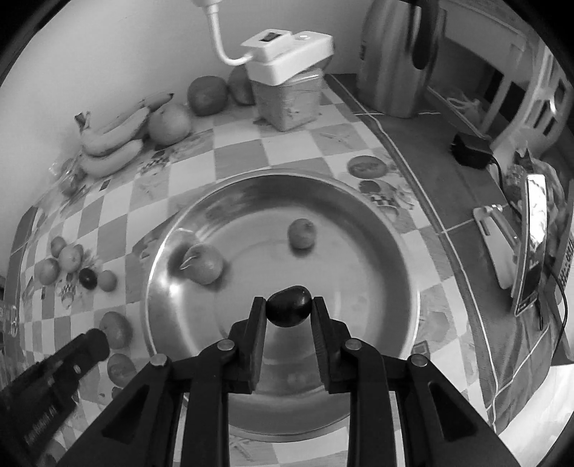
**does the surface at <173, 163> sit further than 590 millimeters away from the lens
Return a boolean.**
False

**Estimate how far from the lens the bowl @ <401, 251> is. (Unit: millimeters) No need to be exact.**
166 millimeters

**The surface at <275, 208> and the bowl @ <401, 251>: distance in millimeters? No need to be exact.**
129 millimeters

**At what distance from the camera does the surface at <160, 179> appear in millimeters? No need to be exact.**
261 millimeters

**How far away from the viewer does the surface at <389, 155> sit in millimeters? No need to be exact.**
250 millimeters

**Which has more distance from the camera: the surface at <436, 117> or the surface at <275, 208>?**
The surface at <436, 117>

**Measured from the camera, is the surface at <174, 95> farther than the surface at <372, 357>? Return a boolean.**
True

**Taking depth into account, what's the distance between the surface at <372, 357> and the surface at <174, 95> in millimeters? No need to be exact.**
497 millimeters

